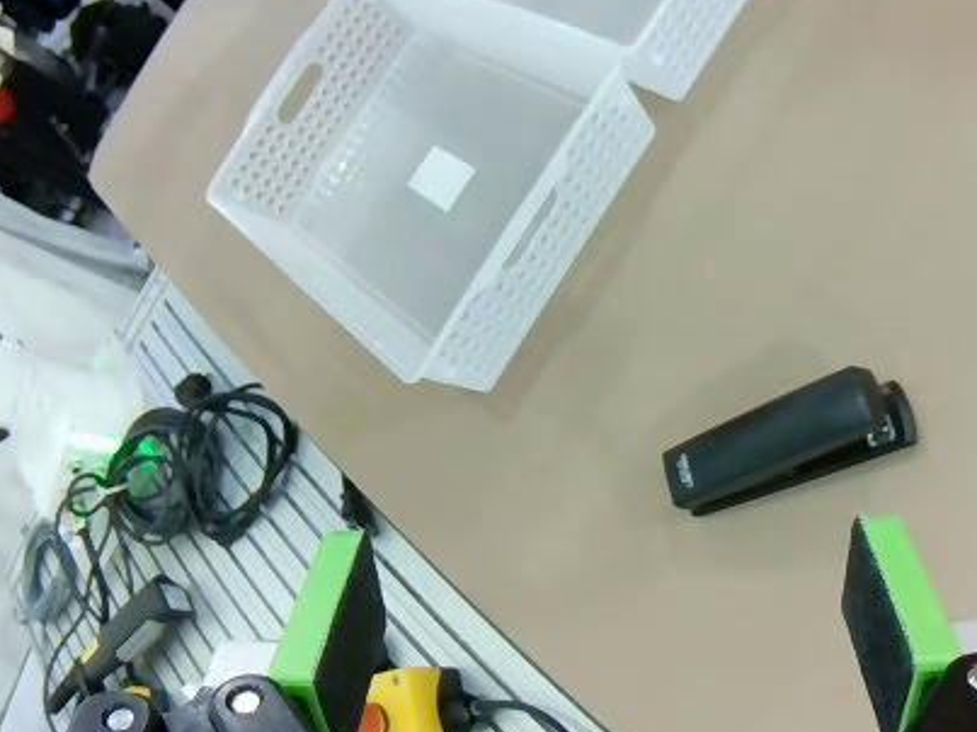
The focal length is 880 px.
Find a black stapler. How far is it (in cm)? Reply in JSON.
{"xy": [849, 418], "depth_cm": 36.9}
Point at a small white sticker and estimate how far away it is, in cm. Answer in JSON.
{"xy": [440, 180], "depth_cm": 60.7}
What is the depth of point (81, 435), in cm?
83.3
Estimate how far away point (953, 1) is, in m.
0.464
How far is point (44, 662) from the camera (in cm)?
89.1
